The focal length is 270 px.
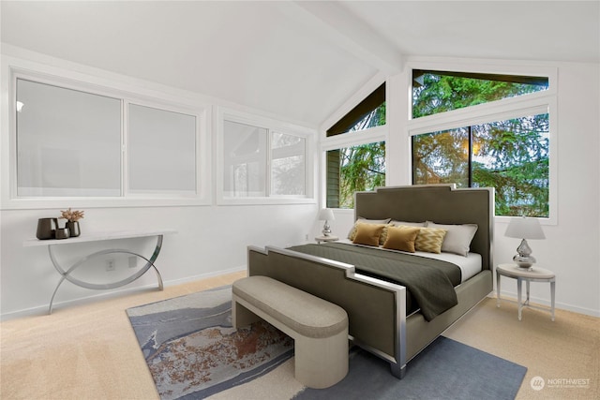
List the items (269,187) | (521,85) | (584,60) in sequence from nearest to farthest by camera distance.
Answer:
(584,60) < (521,85) < (269,187)

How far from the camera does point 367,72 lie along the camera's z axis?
4.63 metres

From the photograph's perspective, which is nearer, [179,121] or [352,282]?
[352,282]

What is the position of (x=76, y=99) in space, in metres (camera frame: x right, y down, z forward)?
(-2.57, -1.15, 3.14)

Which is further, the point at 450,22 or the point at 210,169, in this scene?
the point at 210,169

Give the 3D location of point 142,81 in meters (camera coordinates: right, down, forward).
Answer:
(-1.96, -1.48, 3.38)

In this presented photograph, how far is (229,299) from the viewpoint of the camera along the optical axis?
3.15m

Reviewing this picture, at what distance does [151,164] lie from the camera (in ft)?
12.0

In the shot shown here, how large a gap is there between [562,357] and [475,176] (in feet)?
7.33

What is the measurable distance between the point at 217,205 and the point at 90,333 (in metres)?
2.13

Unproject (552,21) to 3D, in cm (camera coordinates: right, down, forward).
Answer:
(203, -144, 220)

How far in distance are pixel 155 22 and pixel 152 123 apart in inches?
48.7

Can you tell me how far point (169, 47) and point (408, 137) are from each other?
11.3 feet

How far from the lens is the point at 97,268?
10.5 ft

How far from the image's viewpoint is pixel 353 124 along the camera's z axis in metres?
5.15

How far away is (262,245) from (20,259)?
293cm

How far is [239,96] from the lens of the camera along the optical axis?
4.15 metres

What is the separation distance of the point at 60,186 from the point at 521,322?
4.97 m

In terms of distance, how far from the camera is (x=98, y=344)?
220 centimetres

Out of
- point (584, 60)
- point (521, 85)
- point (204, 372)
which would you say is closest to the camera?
point (204, 372)

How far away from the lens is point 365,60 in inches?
148

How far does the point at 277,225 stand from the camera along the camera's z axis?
4898 mm

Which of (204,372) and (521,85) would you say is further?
(521,85)
